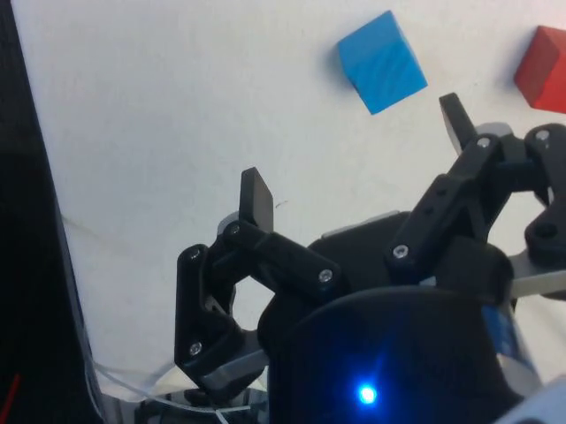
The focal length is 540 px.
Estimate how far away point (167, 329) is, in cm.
71.9
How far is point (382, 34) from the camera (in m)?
0.41
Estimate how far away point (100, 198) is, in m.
0.57
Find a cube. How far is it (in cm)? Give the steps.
Position in the image: (383, 63)
Edge pixels: (360, 28), (399, 101)
Apparent size = √((399 − 360)² + (101 − 28)²) = 83 px
Real size ≈ 6.7 cm
Distance from the camera = focal length × real size / apparent size = 540 × 6.7 / 83 = 43.6 cm
